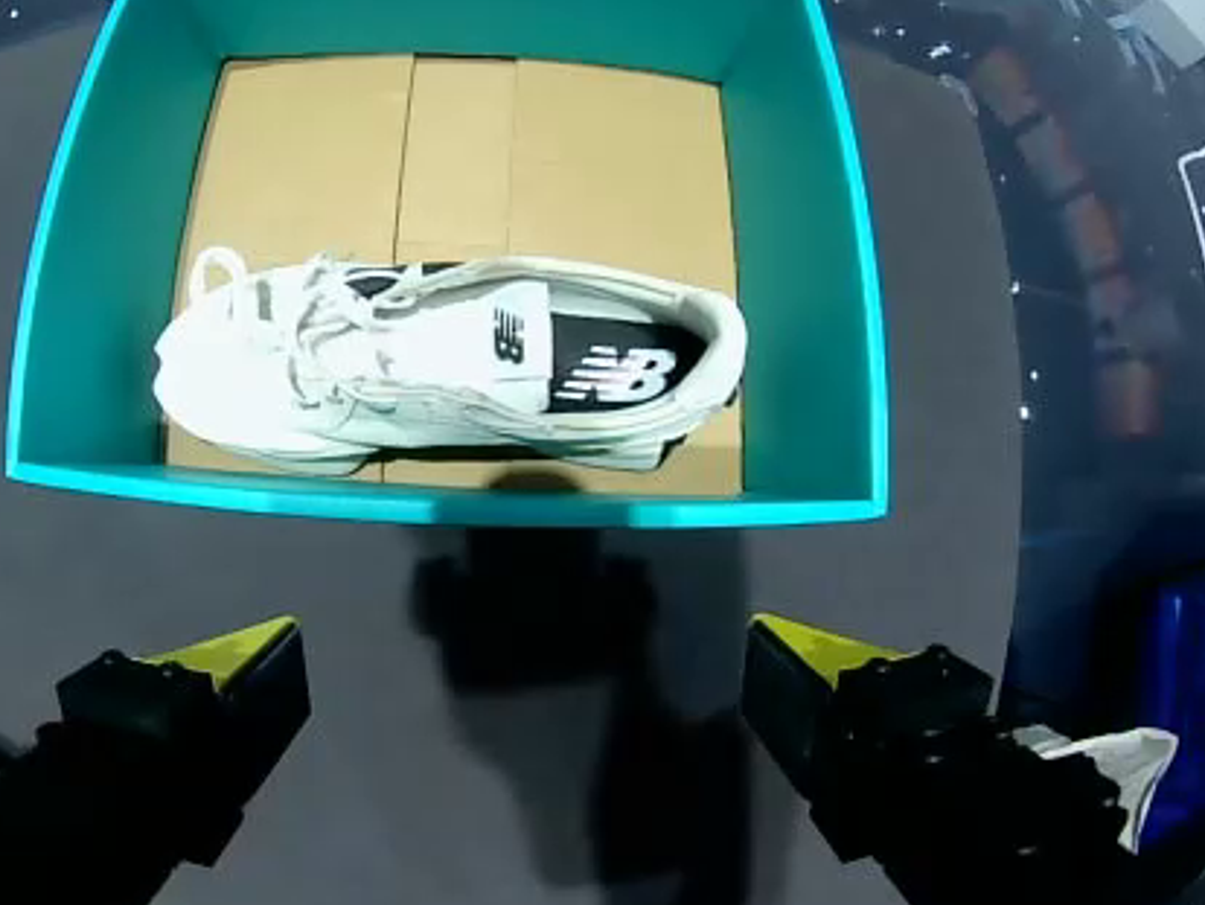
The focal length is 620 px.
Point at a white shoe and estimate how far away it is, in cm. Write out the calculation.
Position in the image: (440, 365)
Opposite edges: (447, 453), (452, 264)
Size in the image = sqrt((452 - 447)^2 + (453 - 264)^2) = 189 px
True size ≈ 7.9 cm
Depth = focal length * true size / size in the image = 620 * 7.9 / 189 = 25.9 cm
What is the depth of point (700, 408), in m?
0.25
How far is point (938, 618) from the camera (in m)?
0.36
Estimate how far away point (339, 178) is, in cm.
35.3
